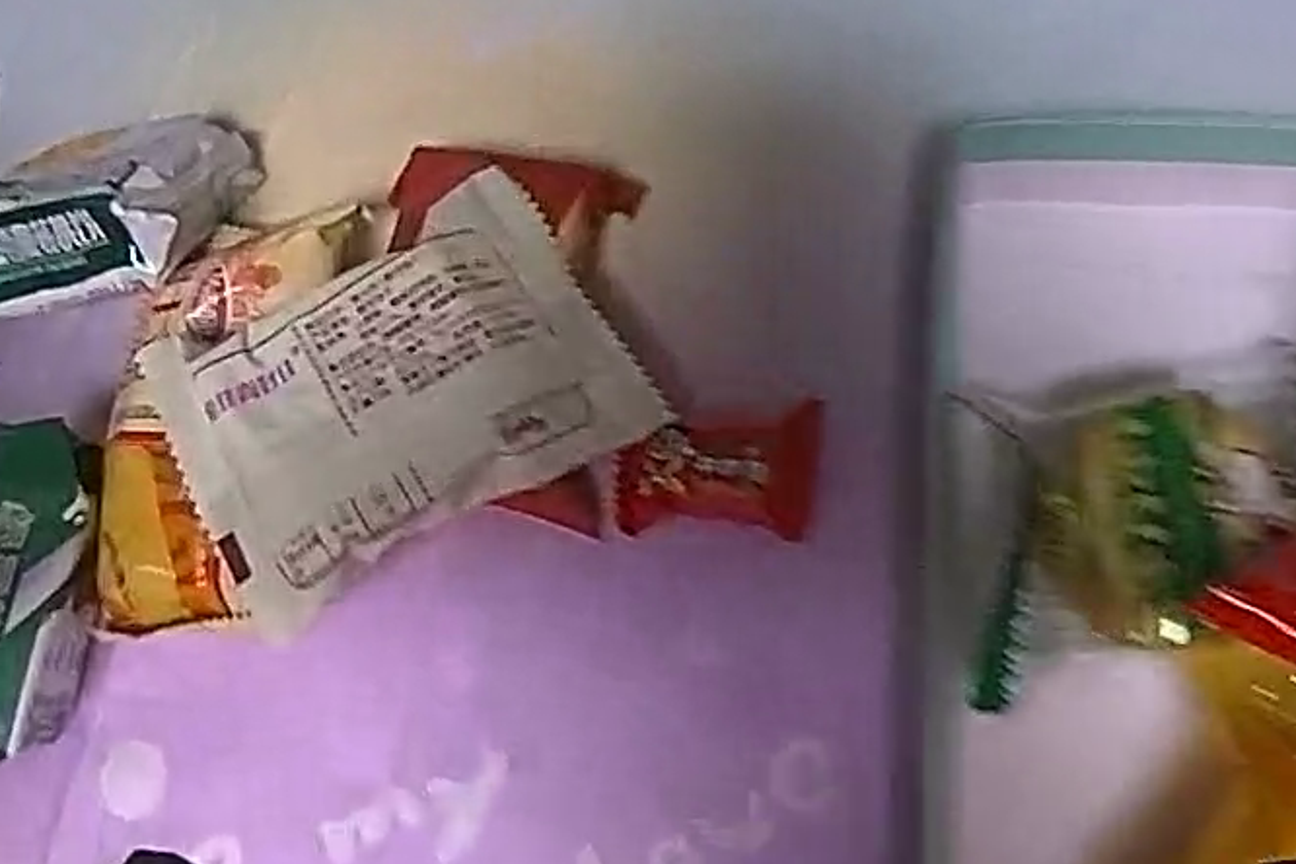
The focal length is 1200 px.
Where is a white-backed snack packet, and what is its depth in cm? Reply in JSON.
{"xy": [454, 374], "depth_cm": 21.2}
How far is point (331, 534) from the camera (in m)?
0.205
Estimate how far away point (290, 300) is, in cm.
23.1
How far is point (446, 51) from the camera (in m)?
0.274
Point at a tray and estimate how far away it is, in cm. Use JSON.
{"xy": [1102, 252], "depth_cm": 23.9}
